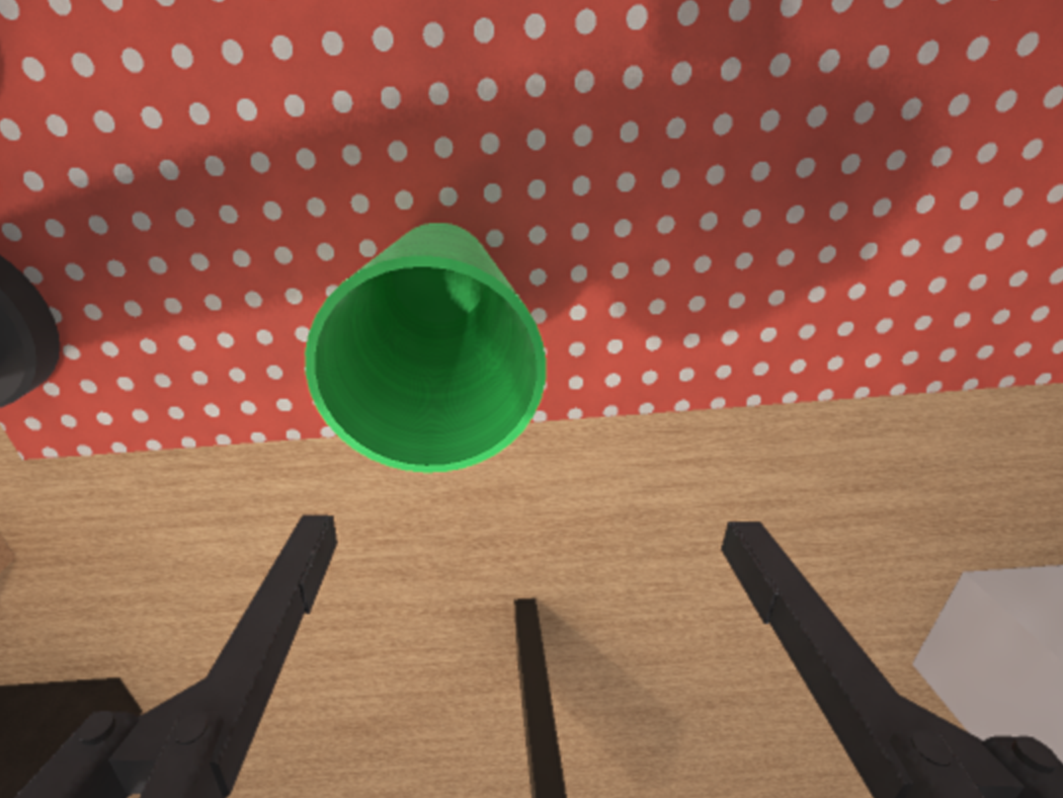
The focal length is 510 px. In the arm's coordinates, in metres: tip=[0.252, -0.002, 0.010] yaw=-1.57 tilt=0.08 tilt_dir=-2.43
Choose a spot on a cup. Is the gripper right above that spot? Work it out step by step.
Cup: at (427, 356)
Spot straight below the gripper: (512, 439)
Gap right in the image: about -0.032 m
Gap up in the image: about -0.002 m
Image right, in the arm's axes = (cos(yaw), sin(yaw)) = (cos(-1.57), sin(-1.57)) = (0.001, -1.000)
Image up, in the arm's axes = (-sin(yaw), cos(yaw)) = (1.000, 0.001)
Move = gap right * image right + gap up * image up = -0.032 * (0.001, -1.000) + (-0.002) * (1.000, 0.001) = (-0.002, 0.032) m
Goal = tip + move = (0.252, -0.002) + (-0.002, 0.032) = (0.250, 0.030) m
Distance to move = sqrt((-0.002)^2 + 0.032^2) = 0.032 m
Lined up (within 0.02 m)? 0.032 >= 0.02, so no
